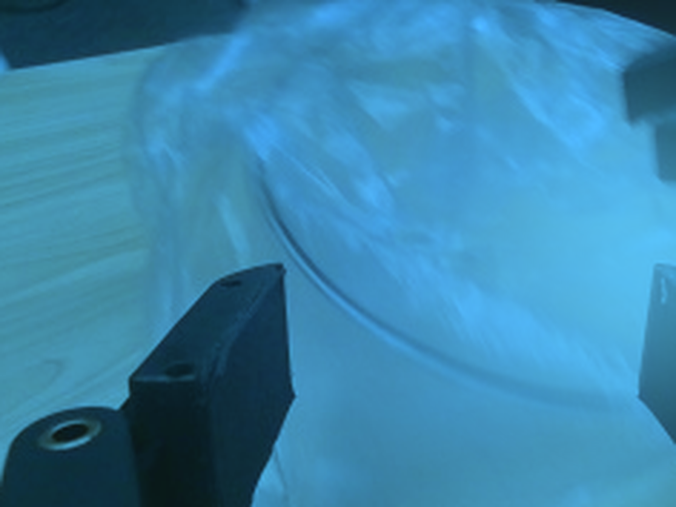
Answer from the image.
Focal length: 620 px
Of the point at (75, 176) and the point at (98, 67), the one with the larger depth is the point at (98, 67).
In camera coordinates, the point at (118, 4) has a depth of 181.7 cm.
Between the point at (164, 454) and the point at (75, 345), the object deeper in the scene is the point at (75, 345).
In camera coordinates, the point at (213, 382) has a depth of 7.2 cm.
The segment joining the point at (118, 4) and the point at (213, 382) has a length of 197.0 cm.
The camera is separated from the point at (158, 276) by 33.5 cm.
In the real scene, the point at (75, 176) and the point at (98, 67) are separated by 11.8 cm, point to point.
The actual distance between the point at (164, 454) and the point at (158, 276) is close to 27.2 cm.
